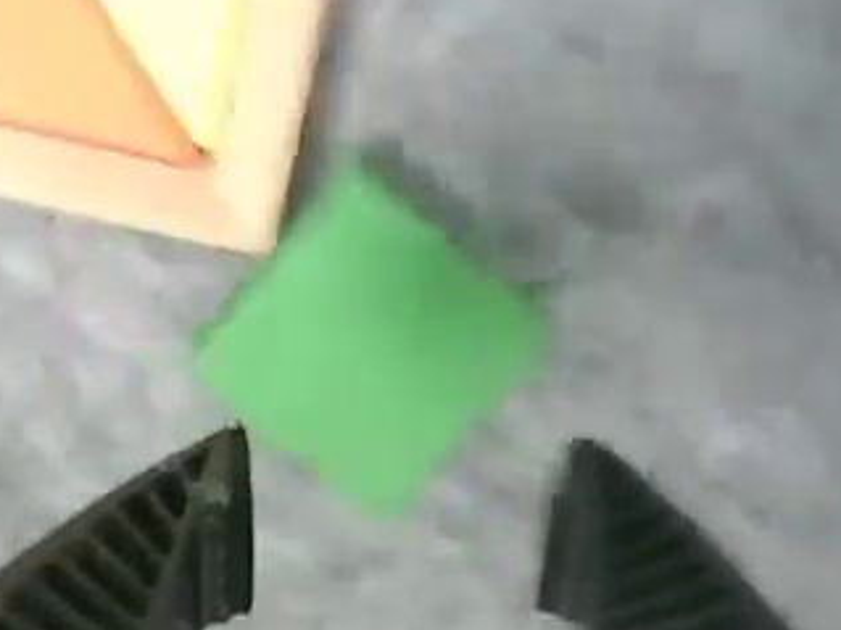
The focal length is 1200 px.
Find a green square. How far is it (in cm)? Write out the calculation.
Location: (373, 343)
Endpoints: (286, 449), (473, 220)
Span in pixels = √((473 − 286)² + (449 − 220)²) = 296 px
Physical span ≈ 4.1 cm
Distance from the camera = focal length × physical span ÷ span in pixels = 1200 × 4.1 ÷ 296 = 16.6 cm
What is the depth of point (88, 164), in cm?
15.2
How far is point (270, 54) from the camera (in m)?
0.149
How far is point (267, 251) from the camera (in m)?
0.158
